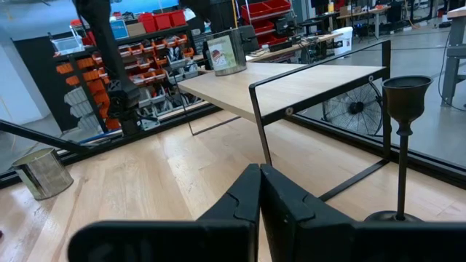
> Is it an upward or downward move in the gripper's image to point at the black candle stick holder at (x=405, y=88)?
Up
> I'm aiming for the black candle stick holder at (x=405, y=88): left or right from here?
Right
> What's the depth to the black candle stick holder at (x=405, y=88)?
17.2 centimeters
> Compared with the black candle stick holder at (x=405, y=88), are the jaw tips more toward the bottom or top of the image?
Bottom
